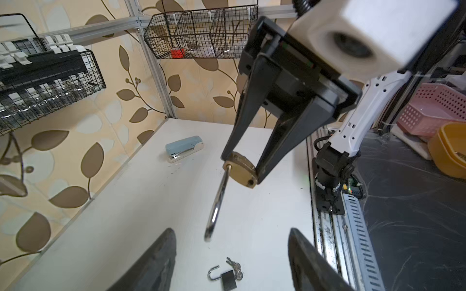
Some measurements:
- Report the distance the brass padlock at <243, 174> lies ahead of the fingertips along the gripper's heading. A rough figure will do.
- Around 4 cm forward.
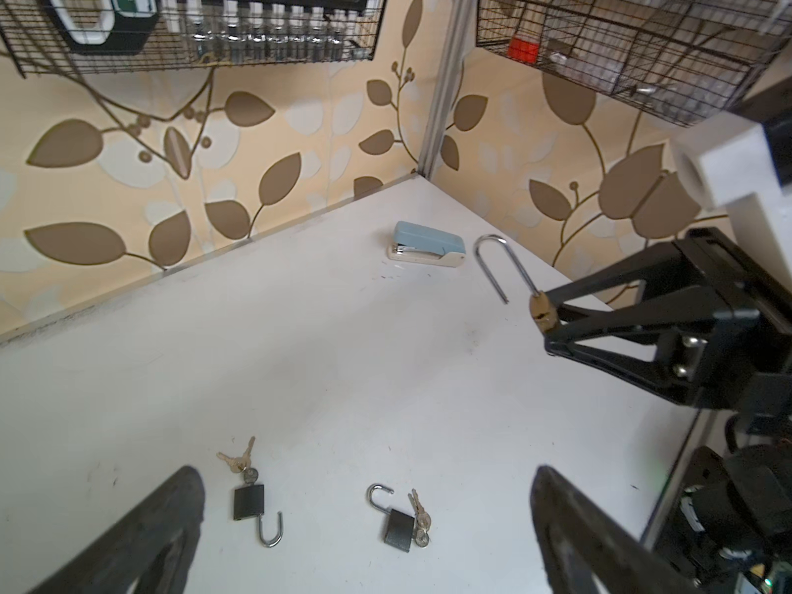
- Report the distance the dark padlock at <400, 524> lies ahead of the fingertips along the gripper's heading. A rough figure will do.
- Around 16 cm forward.
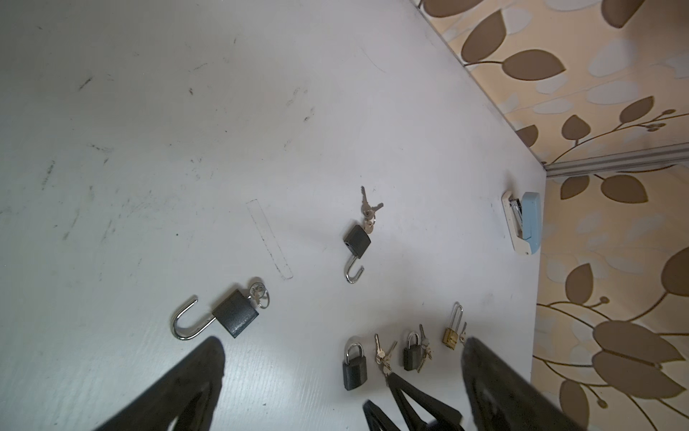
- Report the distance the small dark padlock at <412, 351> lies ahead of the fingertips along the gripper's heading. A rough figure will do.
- Around 18 cm forward.
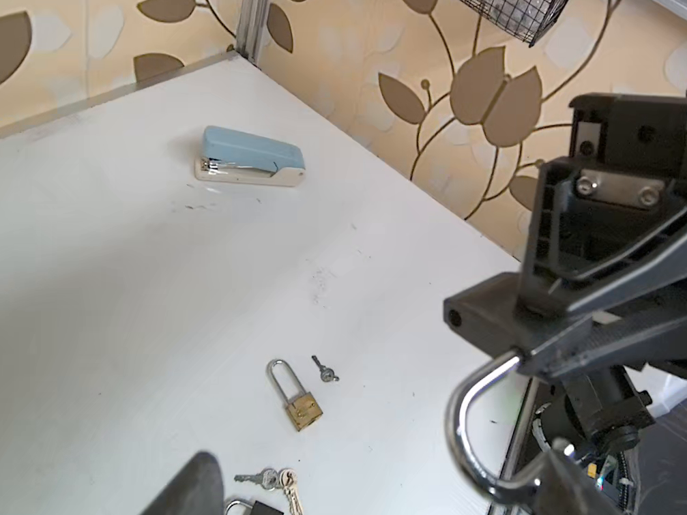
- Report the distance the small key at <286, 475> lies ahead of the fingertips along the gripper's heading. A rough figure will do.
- Around 23 cm forward.
